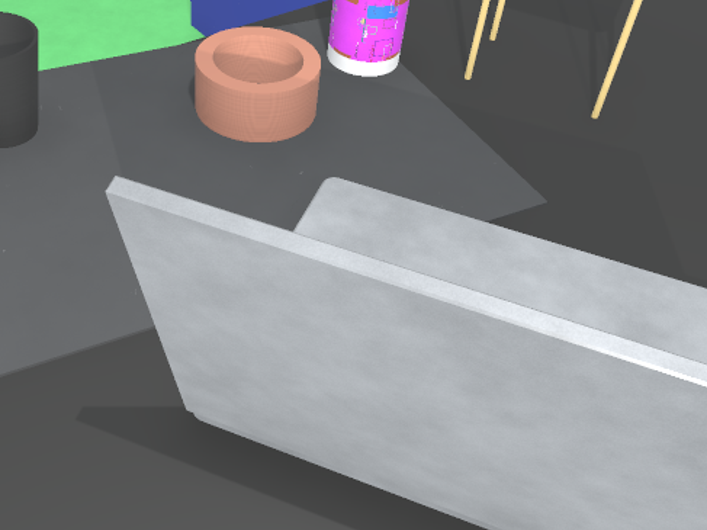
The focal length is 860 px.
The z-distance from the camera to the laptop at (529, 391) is 32.6 cm.
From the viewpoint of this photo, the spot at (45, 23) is 213.0 cm away.
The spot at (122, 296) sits 56.7 cm from the camera.
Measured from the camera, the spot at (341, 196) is 65.1 cm away.
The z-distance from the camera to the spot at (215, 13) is 208.2 cm.
